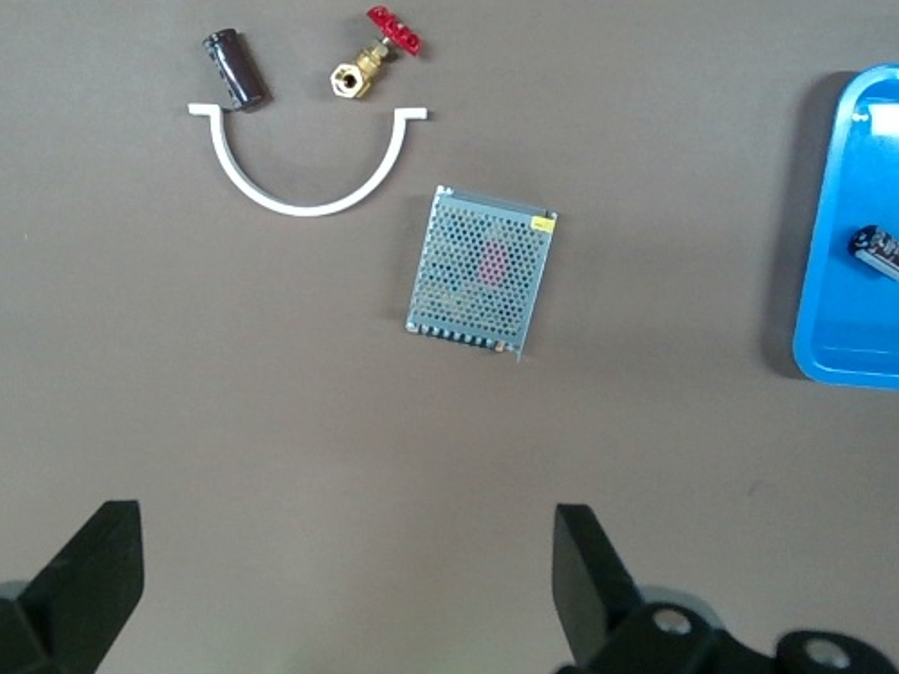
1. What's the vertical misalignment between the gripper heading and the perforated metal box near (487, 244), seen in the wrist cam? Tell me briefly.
Around 53 mm up, I think.
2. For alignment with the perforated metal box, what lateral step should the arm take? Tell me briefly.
Just about 89 mm right.
